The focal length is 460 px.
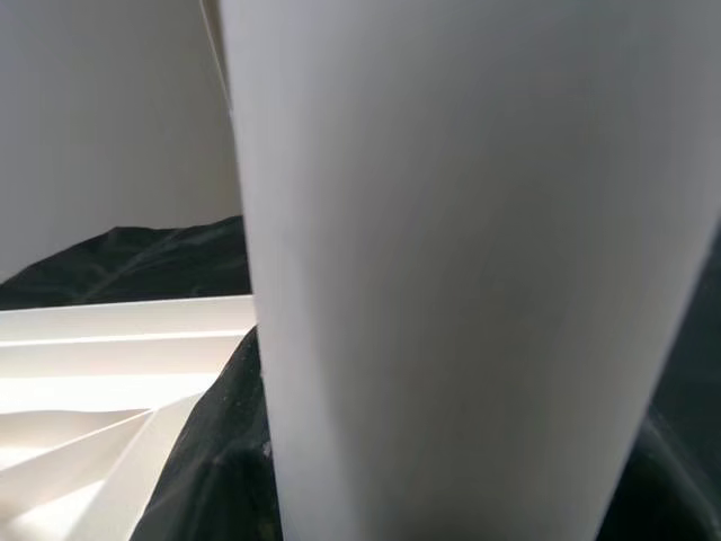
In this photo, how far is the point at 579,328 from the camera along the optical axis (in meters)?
0.05

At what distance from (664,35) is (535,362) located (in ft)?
0.12

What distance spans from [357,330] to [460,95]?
28mm

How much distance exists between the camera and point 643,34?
42mm

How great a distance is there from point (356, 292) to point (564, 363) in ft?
0.09

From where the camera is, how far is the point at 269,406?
63mm

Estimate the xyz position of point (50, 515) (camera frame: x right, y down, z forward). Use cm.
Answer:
(-14.9, 12.0, 21.3)

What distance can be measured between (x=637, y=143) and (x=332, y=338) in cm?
4.0

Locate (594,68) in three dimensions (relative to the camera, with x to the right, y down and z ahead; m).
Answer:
(0.022, -0.018, 0.042)

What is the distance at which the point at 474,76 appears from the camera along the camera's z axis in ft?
0.14

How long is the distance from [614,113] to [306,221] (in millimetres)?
34

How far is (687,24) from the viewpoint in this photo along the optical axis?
0.140 feet

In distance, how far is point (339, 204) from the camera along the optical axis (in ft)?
0.17

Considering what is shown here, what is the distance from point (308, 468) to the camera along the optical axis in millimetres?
60

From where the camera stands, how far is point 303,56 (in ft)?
0.15

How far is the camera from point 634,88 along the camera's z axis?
0.04 meters

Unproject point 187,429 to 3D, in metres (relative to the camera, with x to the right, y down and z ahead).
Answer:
(-0.025, 0.023, 0.063)
